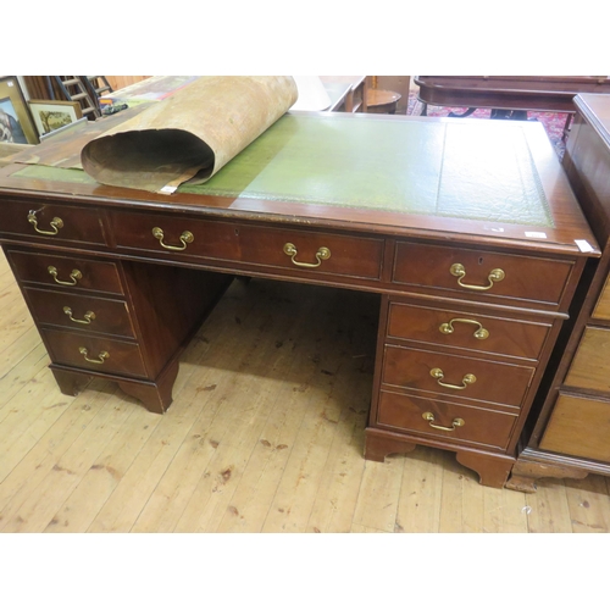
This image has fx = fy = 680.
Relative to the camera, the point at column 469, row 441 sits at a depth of 1.9m.
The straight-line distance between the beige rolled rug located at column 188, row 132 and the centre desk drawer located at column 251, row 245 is 0.3m.
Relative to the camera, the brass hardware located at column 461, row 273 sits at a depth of 1.6m.
